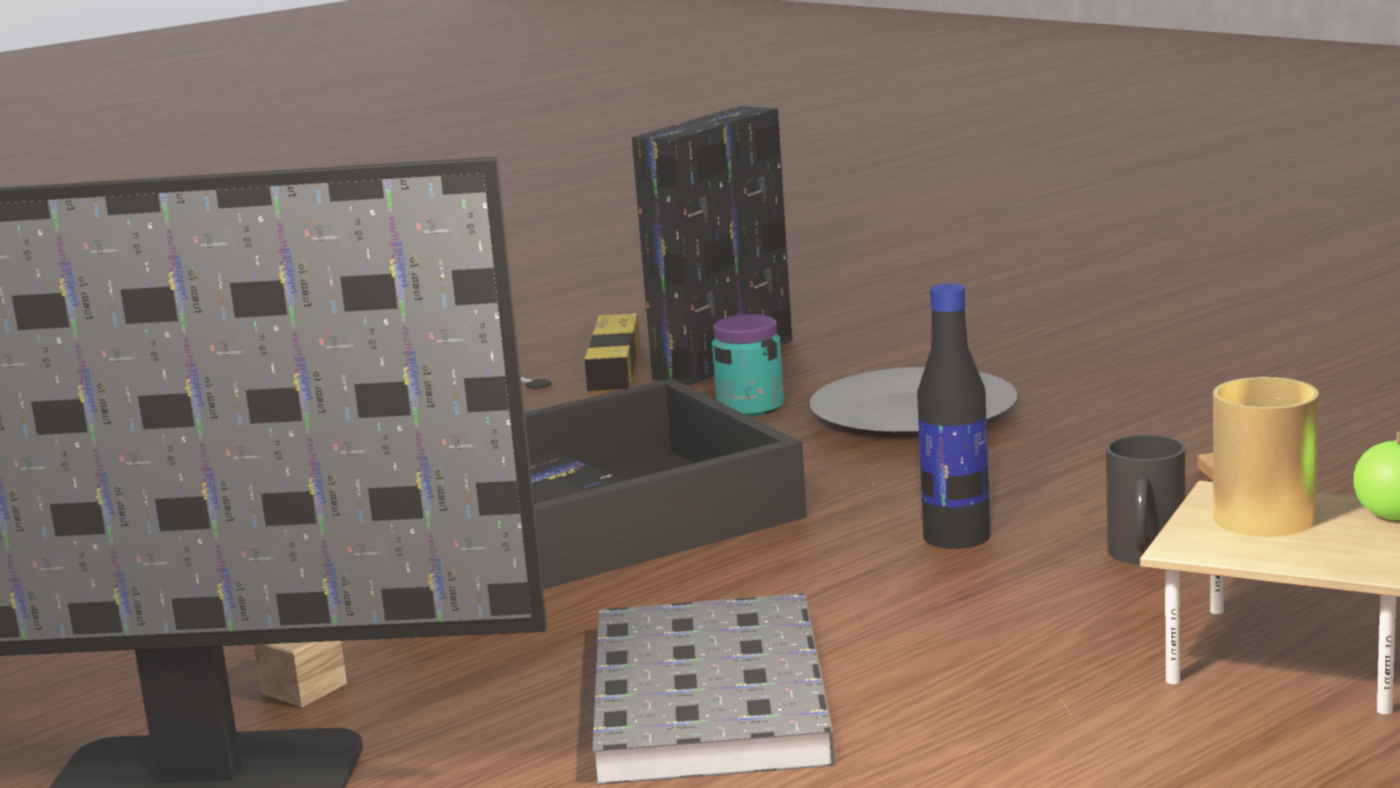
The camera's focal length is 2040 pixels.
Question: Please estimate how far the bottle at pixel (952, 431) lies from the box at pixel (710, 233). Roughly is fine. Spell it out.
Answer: Sixty-two centimetres

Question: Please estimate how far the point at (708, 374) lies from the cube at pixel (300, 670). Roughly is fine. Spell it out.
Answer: Eighty-six centimetres

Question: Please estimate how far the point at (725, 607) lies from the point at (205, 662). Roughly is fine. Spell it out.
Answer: Forty-three centimetres

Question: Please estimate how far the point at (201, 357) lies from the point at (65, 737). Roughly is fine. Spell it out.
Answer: Forty centimetres

